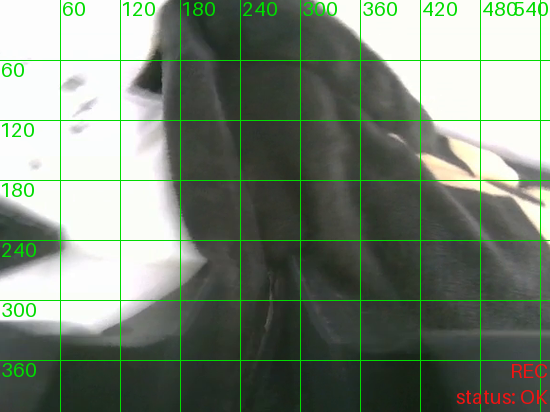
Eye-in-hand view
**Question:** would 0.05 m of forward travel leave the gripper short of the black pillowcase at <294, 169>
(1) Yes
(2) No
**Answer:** (2) No

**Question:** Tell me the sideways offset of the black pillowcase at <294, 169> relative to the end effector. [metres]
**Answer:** 0.016 m to the right

